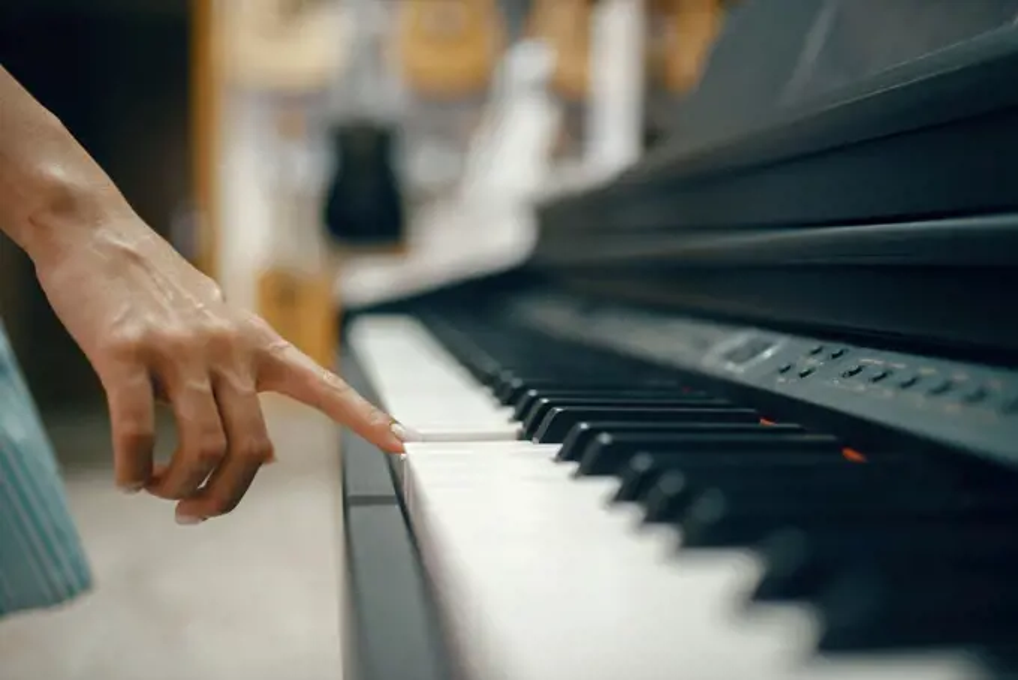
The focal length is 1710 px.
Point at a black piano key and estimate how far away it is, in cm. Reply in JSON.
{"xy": [704, 444], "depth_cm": 57.4}
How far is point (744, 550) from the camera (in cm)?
49.1
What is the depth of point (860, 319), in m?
0.639
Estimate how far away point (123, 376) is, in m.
0.590
